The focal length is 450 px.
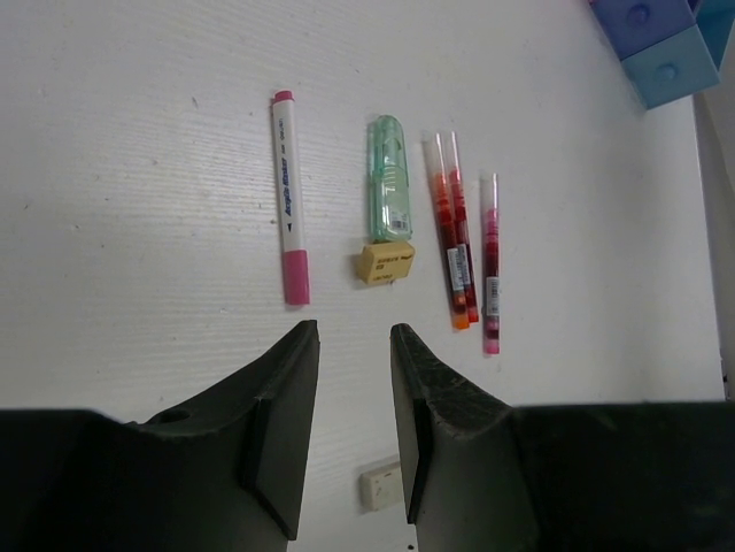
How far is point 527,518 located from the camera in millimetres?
35

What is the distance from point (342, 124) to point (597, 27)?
38.4 centimetres

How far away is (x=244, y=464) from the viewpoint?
0.067 metres

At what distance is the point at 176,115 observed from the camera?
226mm

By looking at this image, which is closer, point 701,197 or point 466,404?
point 466,404

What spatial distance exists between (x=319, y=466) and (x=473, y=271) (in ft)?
0.583

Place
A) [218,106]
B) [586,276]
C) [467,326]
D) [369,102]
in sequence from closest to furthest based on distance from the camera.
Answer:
[218,106] → [369,102] → [467,326] → [586,276]

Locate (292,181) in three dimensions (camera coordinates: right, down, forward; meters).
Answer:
(-0.044, -0.056, 0.250)

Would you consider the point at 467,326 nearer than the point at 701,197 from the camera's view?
Yes

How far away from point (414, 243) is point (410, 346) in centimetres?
19.7

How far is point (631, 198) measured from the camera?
497 millimetres

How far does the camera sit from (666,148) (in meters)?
0.565

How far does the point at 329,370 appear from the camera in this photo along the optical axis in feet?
0.861

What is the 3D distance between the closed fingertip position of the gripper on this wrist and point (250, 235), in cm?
11.8

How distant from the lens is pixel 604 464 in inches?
1.23

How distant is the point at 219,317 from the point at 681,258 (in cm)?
57.8

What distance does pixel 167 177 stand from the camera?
0.725 feet

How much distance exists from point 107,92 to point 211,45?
0.205 feet

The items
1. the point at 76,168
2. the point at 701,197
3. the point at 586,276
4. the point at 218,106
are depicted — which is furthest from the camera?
the point at 701,197

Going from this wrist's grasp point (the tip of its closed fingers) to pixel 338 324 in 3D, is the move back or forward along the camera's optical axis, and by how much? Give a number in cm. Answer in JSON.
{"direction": "forward", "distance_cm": 11.9}

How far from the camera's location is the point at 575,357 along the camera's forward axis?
407mm

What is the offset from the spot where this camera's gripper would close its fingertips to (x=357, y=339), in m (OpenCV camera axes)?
(-0.002, 0.019, 0.126)

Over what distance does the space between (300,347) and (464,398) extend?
0.051 metres

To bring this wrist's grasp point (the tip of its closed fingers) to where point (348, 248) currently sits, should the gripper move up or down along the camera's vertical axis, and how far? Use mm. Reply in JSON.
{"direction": "up", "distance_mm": 37}

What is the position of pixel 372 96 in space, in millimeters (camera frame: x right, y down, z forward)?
(1, -125, 300)

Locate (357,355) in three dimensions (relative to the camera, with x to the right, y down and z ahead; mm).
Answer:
(-8, 45, 275)
